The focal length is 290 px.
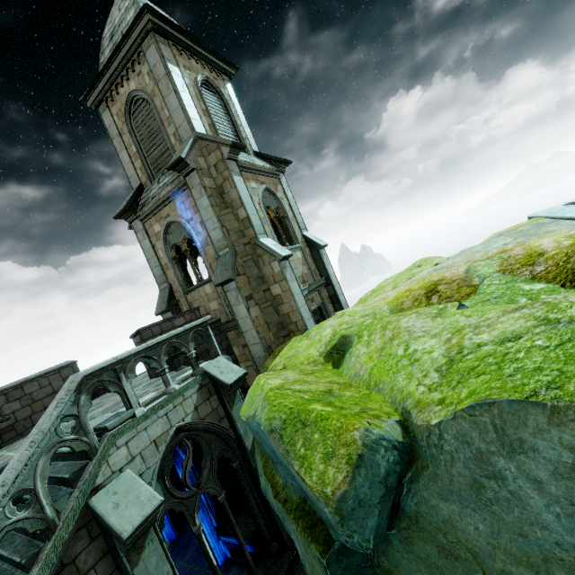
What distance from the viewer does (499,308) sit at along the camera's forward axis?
3.97 m

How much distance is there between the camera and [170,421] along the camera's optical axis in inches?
253

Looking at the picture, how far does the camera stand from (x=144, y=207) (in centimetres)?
1282

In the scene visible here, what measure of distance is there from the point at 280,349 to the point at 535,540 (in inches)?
326

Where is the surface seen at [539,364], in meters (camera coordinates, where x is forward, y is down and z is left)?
(2.58, 0.69, -2.26)

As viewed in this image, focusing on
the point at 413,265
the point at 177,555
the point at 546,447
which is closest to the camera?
the point at 546,447

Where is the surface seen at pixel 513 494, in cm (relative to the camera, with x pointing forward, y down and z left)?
(244, 176, -192)

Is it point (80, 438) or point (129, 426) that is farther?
point (129, 426)

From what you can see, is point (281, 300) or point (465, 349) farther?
point (281, 300)

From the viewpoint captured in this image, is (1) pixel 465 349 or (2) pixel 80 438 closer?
(1) pixel 465 349

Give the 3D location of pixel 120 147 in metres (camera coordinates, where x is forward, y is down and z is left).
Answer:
(14.05, -6.83, 8.15)

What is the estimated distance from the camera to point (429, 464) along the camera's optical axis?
3008 mm

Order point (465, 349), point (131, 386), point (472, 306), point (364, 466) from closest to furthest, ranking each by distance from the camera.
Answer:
point (364, 466) → point (465, 349) → point (472, 306) → point (131, 386)

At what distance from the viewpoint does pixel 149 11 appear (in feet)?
37.0

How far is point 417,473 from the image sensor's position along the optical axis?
3154mm

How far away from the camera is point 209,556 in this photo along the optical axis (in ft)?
20.9

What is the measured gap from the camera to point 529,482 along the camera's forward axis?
2.35 metres

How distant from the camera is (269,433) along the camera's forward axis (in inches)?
152

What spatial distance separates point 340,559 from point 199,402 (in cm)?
466

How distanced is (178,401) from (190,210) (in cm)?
786

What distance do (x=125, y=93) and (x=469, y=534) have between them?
1779 cm

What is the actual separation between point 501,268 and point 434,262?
27.3 feet

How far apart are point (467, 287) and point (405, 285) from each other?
2.34 m
